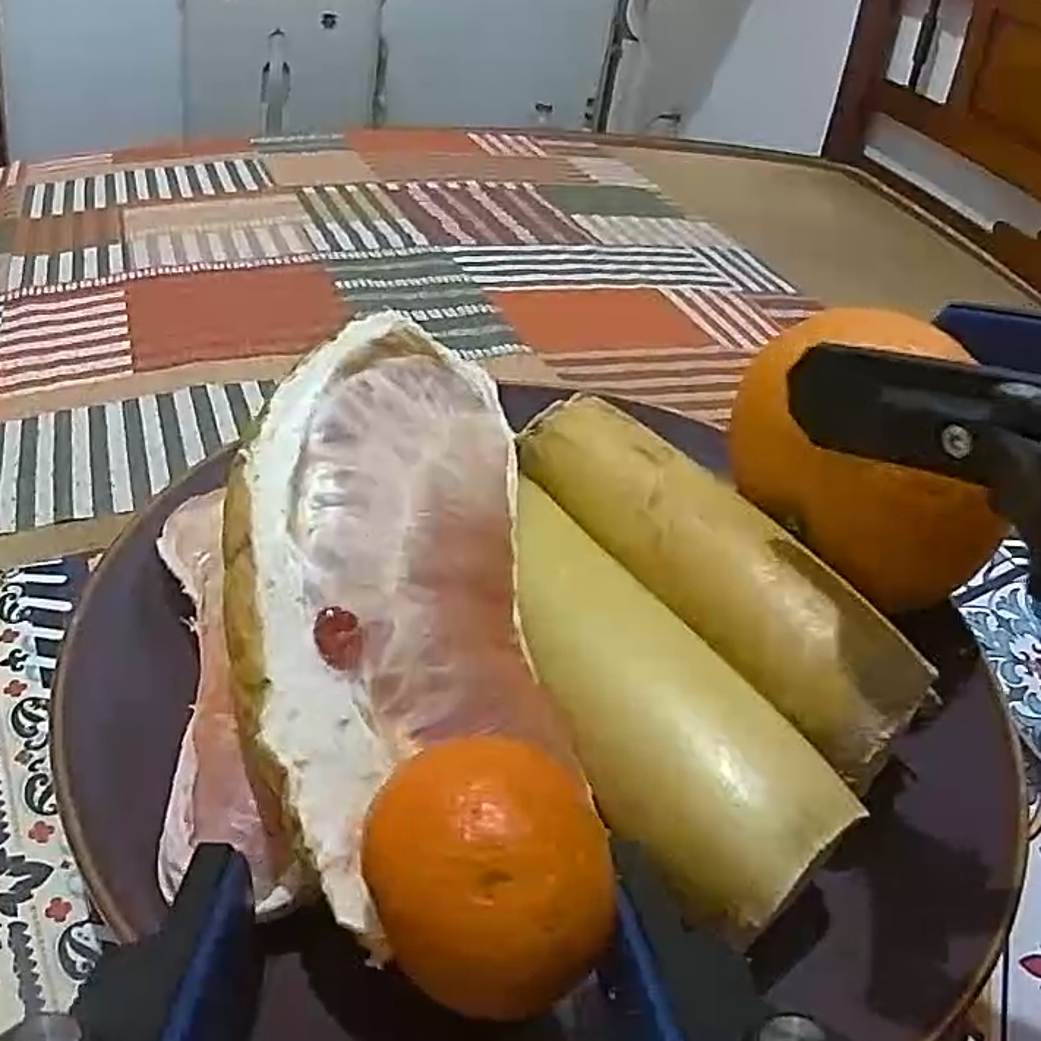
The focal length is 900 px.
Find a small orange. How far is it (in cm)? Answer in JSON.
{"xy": [486, 874], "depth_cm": 9.3}
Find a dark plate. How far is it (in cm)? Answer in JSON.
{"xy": [981, 867], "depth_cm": 14.3}
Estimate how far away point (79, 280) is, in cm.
72.5
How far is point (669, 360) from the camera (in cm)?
69.9
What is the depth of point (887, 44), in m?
1.183
